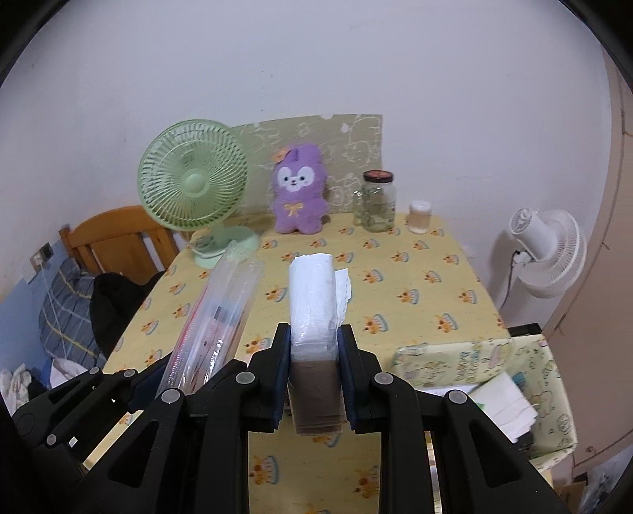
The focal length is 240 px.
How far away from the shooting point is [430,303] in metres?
0.377

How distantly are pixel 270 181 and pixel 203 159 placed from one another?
0.961 ft

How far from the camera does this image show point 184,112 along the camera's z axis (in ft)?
1.645

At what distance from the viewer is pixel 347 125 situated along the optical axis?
0.526 metres

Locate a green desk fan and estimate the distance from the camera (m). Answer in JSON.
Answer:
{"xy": [194, 190], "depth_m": 0.362}

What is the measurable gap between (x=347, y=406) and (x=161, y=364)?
9.7 centimetres

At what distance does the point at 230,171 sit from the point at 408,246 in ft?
1.306

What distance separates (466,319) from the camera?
1.104ft

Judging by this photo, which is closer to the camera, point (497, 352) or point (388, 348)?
point (497, 352)

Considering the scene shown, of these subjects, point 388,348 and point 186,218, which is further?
point 186,218

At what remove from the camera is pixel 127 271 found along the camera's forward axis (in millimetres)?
836

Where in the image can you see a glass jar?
(376, 202)

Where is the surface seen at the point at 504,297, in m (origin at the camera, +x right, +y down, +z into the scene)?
(0.620, 0.088, 0.614)

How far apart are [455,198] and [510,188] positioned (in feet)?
0.711

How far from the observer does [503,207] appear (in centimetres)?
59.5

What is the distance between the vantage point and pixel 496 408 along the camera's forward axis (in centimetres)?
17.0

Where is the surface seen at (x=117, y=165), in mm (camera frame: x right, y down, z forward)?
(-688, -366, 581)

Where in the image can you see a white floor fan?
(550,253)

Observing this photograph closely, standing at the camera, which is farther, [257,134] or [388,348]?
[257,134]

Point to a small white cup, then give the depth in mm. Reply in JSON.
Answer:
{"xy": [419, 212], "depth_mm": 528}

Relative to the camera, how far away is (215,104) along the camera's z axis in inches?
19.48

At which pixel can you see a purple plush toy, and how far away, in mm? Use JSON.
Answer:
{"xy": [301, 190], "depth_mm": 543}

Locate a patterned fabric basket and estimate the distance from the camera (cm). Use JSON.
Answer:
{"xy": [475, 356], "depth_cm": 20.2}
